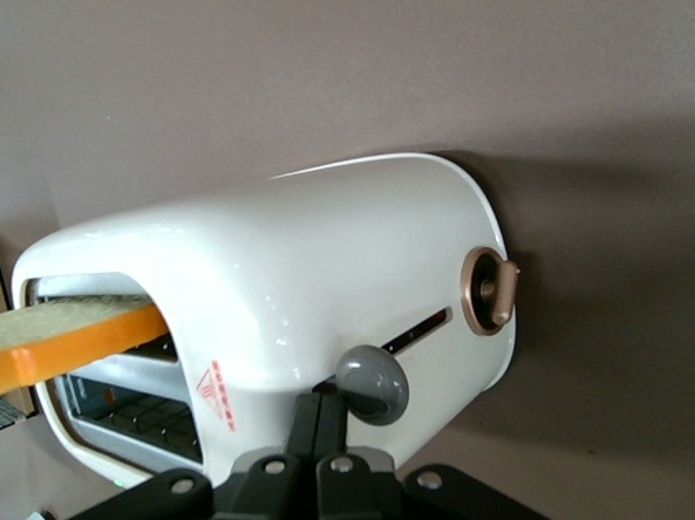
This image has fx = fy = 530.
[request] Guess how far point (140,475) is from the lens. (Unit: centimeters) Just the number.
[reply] 23.9
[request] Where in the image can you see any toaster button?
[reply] (374,383)
